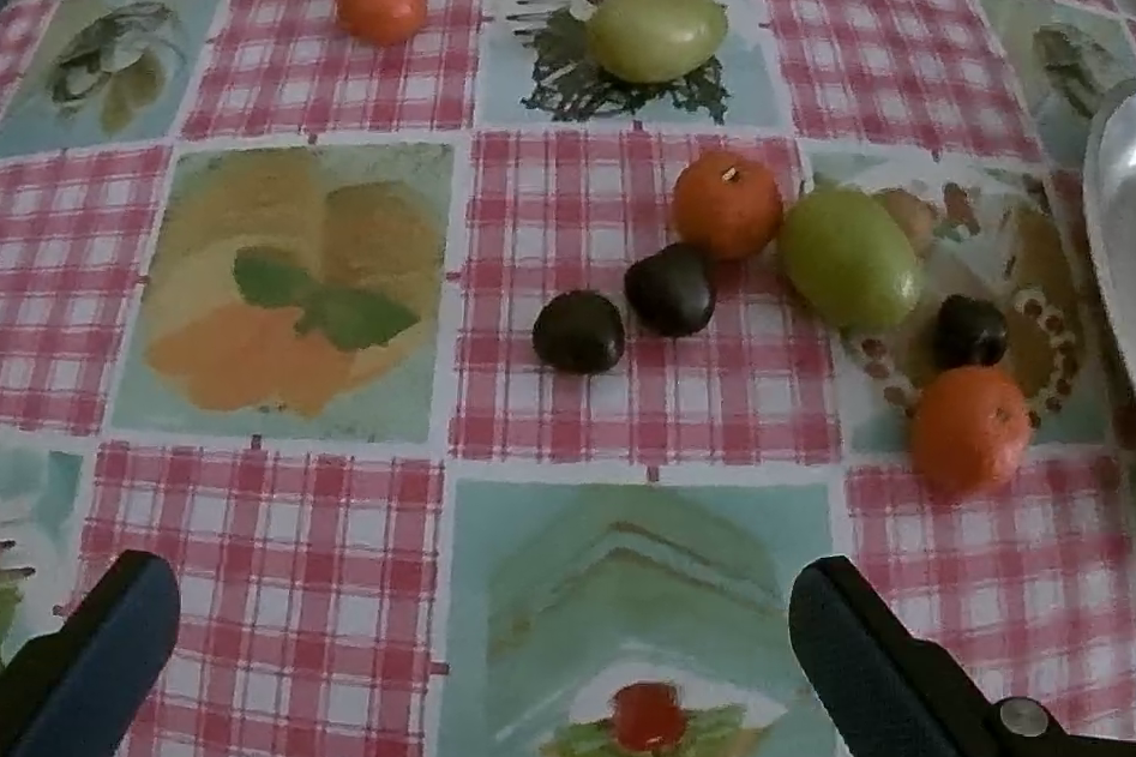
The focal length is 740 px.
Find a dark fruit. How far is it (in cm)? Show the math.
Position in the image: (575, 332)
Edge pixels: (533, 332), (623, 332)
Apparent size = 623 − 533 = 90 px
Physical size ≈ 2.6 cm
Distance from the camera = focal length × physical size / apparent size = 740 × 2.6 / 90 = 21.4 cm
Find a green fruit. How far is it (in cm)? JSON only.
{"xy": [848, 257], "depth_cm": 19.7}
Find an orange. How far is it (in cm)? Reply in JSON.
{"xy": [968, 425], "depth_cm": 17.6}
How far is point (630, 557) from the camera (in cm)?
20.0
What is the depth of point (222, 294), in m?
0.248
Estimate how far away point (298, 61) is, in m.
0.289
